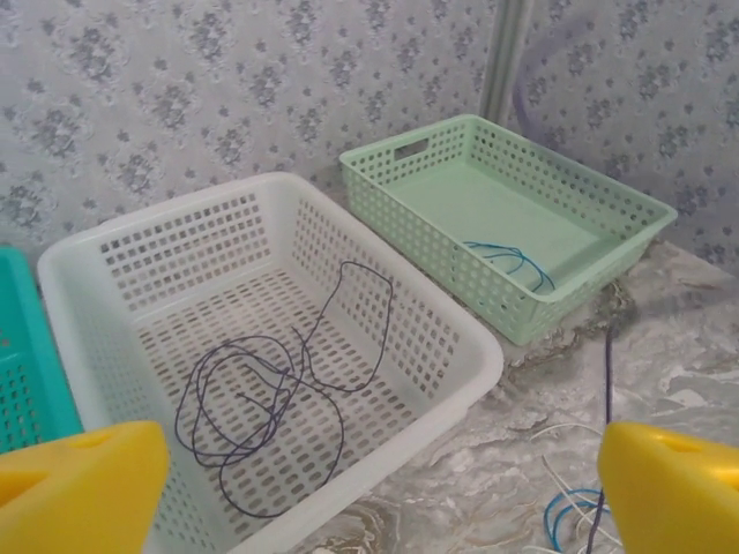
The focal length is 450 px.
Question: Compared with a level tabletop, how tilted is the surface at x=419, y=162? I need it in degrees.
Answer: 81 deg

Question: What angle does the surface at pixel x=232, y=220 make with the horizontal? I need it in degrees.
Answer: 74 deg

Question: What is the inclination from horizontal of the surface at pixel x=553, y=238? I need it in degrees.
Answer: 2 deg

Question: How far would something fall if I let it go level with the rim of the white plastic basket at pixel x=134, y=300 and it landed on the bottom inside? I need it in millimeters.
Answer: 104 mm

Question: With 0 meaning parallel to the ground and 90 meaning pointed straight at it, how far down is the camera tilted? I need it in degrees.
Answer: 44 deg

